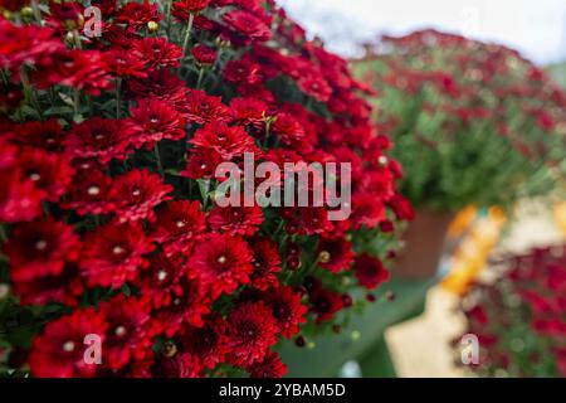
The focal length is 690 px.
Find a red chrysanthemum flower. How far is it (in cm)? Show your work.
Location: (67, 345)
Edge pixels: (34, 375), (101, 314)
Apparent size = sqrt((101 - 34)**2 + (375 - 314)**2) = 91 px
Physical size ~ 5.0 cm
Depth = focal length * physical size / apparent size = 690 * 5.0 / 91 = 37.9 cm
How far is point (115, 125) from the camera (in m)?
0.413
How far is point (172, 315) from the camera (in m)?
0.404
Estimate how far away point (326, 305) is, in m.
0.483
